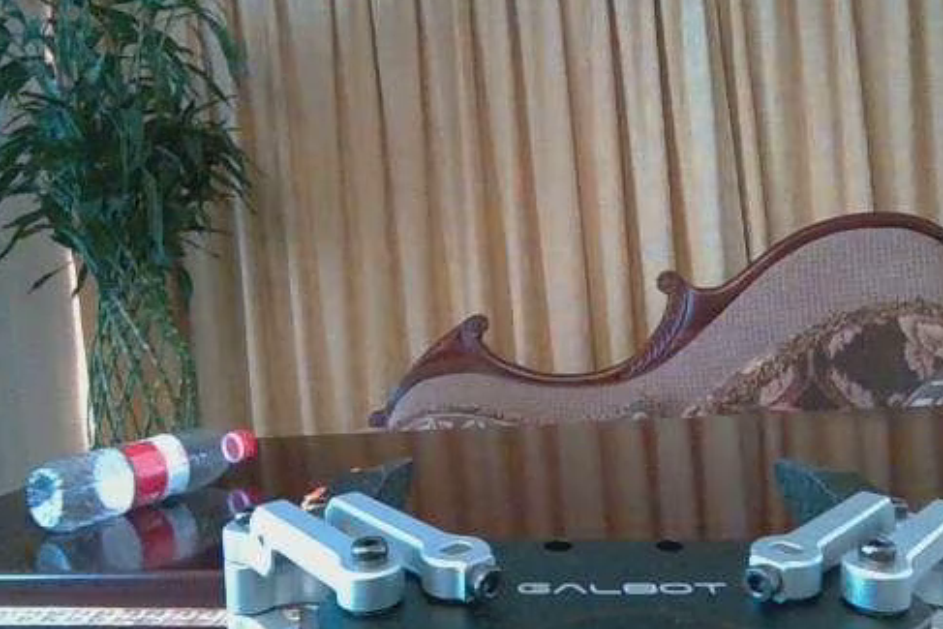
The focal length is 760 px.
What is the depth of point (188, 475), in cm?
72.4
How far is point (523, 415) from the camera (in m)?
1.989
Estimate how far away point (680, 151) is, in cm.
253.3
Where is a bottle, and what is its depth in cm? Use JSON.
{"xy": [132, 475], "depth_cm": 67.5}
